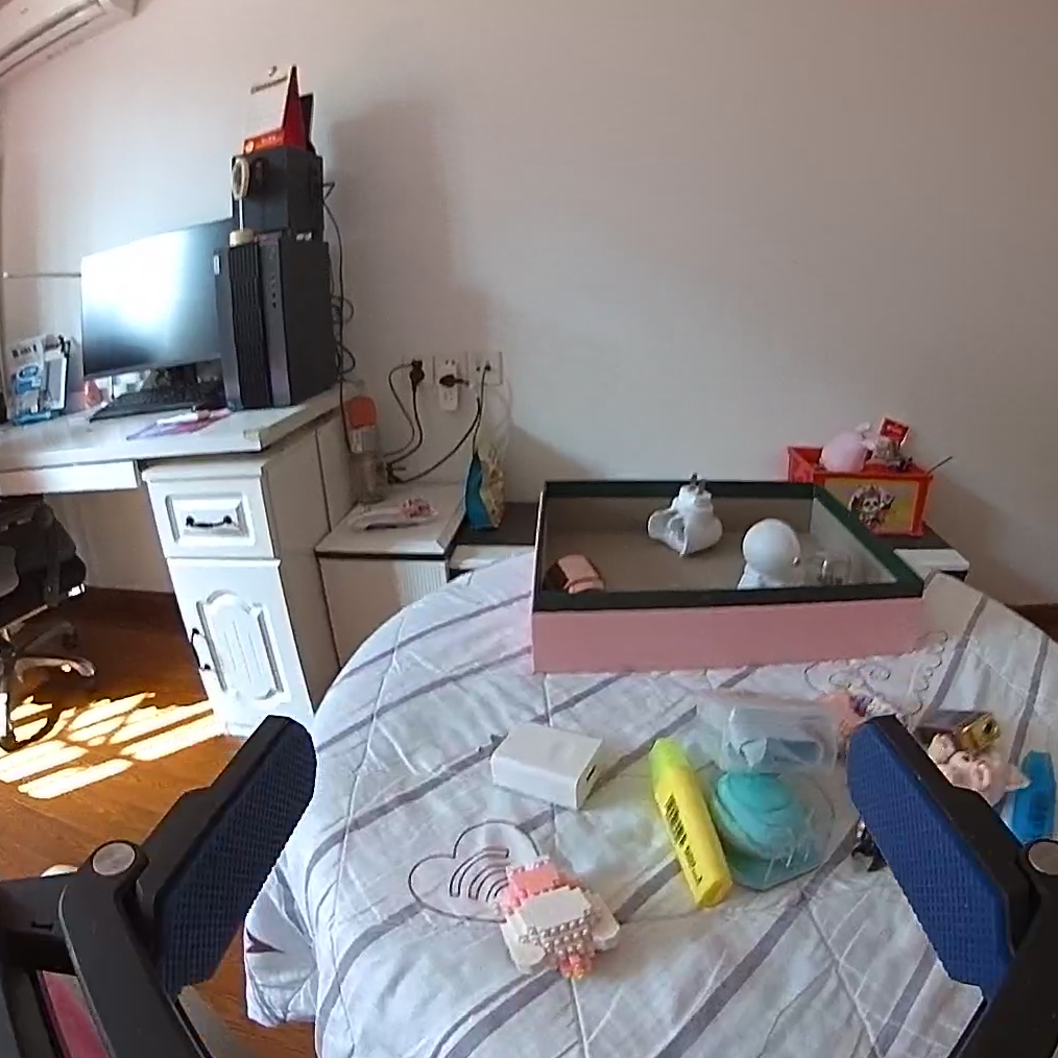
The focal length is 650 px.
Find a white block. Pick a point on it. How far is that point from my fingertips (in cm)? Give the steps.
Where the fingertips would meet: at (574, 703), depth: about 13.1 cm
White block: at (552, 764), depth: about 31.3 cm
Forward = object depth - fingertip depth = 31.3 - 13.1 = 18.2 cm
Right of the fingertips: about -1.1 cm
Down from the fingertips: about 8.1 cm
Total distance = sqrt(forward^2 + right^2 + down^2) = sqrt(18.2^2 + (-1.1)^2 + 8.1^2) = 20.0 cm
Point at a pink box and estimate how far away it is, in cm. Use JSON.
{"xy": [669, 608], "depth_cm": 41.3}
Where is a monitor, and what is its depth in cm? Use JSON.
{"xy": [147, 293], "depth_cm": 132.4}
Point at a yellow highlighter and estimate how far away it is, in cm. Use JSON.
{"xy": [680, 797], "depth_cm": 28.8}
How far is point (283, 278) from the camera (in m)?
1.167
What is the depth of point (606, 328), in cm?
151.2
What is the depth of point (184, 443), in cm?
107.8
